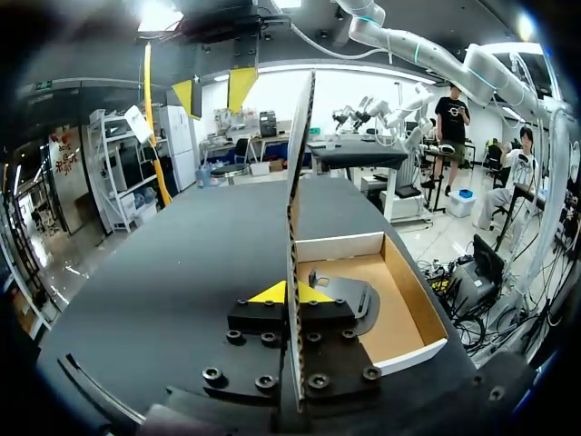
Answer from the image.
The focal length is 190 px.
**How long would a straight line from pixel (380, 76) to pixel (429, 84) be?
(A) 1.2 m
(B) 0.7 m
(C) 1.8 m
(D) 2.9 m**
(C)

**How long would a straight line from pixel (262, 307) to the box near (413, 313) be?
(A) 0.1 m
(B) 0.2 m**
(B)

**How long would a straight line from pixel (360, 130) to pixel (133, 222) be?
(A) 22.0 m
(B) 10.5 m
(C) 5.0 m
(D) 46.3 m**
(C)

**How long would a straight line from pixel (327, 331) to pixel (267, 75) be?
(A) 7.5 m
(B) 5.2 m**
(B)

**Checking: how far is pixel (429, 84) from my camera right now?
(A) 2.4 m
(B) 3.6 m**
(B)

